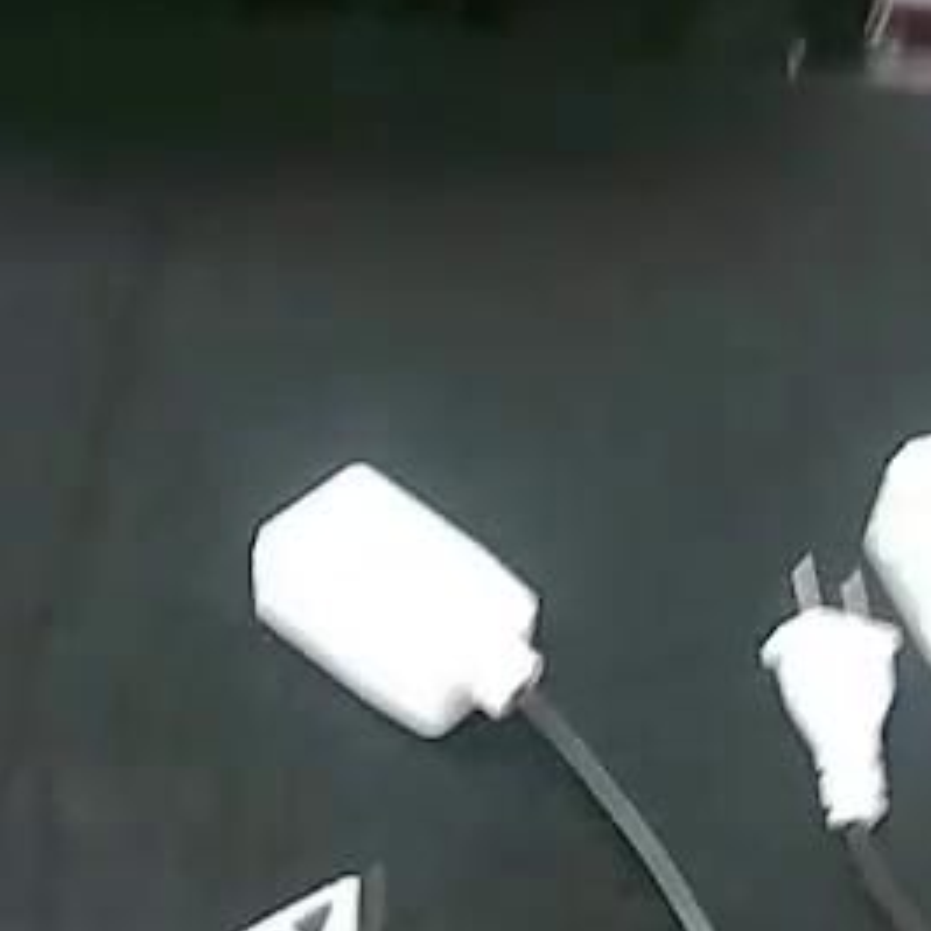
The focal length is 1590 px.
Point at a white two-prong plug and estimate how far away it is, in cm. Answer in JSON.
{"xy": [831, 663], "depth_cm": 28.4}
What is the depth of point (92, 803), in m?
0.262
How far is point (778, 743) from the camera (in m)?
0.279
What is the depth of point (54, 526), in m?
0.291
